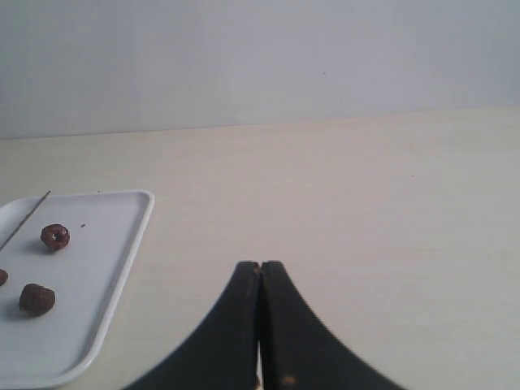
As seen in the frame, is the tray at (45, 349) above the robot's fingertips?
no

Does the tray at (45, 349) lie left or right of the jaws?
left

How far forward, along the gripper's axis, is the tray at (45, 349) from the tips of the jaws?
~160 mm

